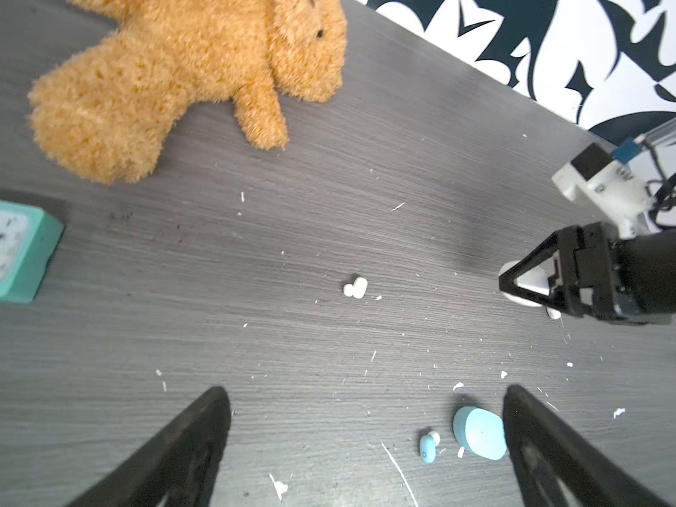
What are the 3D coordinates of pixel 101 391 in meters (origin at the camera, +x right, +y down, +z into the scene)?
(-0.172, 0.094, 0.229)

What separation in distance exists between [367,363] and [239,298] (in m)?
0.14

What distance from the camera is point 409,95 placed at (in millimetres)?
433

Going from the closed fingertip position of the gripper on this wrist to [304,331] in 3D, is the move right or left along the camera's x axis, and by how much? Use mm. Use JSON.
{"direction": "left", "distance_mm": 39}

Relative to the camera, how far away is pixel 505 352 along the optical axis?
360 mm

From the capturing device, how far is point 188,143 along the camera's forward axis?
0.30 meters

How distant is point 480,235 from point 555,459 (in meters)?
0.38

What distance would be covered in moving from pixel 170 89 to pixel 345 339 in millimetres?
264

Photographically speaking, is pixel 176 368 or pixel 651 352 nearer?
pixel 176 368

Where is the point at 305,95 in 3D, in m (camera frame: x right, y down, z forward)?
(-0.037, -0.178, 0.339)

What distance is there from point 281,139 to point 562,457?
30.7 cm

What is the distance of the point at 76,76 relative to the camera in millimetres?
199

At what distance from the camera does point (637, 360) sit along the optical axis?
451 millimetres

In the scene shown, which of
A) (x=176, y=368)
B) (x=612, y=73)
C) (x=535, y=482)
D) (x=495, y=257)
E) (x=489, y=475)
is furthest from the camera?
(x=612, y=73)

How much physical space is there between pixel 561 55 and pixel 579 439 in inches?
28.87

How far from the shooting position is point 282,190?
0.32m

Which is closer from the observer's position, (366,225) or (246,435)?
(246,435)

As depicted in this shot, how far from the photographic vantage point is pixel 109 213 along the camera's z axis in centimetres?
26.0

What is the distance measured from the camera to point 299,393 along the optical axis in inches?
10.66

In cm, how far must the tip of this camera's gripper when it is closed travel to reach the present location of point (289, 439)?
19.9

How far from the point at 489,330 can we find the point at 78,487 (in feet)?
1.33

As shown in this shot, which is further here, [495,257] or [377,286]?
[495,257]

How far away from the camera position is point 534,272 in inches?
10.61

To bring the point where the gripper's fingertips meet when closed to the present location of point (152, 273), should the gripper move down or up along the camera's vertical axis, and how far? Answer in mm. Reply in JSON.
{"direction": "up", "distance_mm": 31}

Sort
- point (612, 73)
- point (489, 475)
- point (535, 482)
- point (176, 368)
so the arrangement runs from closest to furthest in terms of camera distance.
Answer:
point (535, 482)
point (176, 368)
point (489, 475)
point (612, 73)

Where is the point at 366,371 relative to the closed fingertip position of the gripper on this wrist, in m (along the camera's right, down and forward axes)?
(0.023, 0.066, 0.200)

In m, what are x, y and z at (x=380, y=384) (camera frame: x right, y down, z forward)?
(0.047, 0.126, 0.297)
